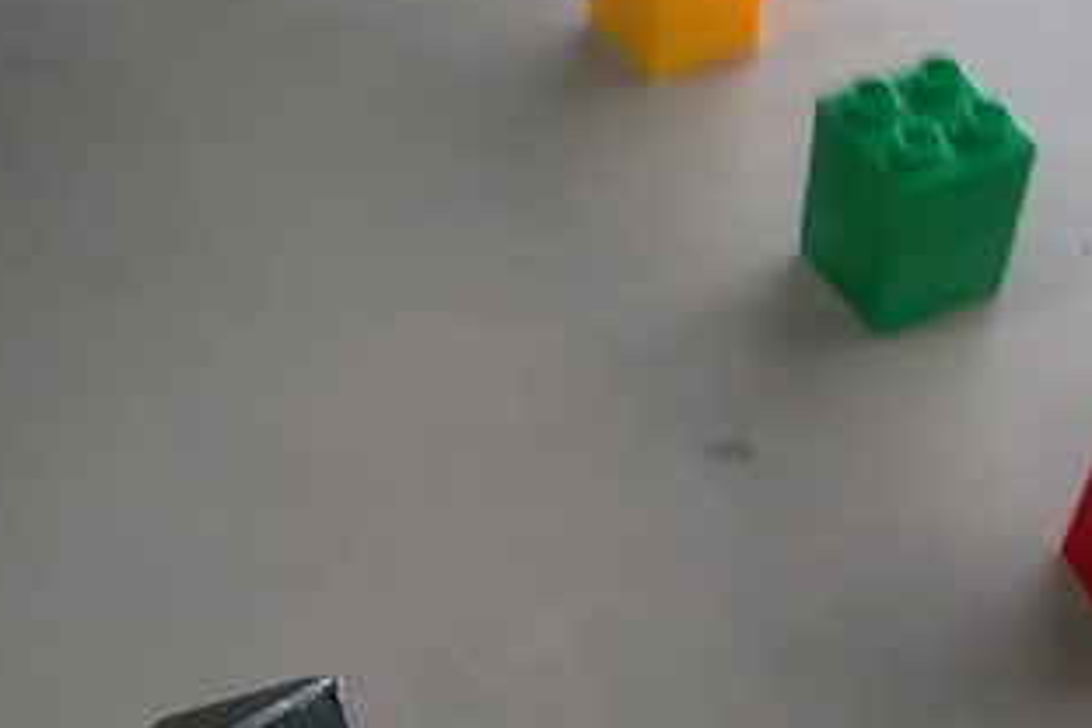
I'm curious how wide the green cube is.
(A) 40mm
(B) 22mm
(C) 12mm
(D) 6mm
A
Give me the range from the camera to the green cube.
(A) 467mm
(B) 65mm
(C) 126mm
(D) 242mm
D
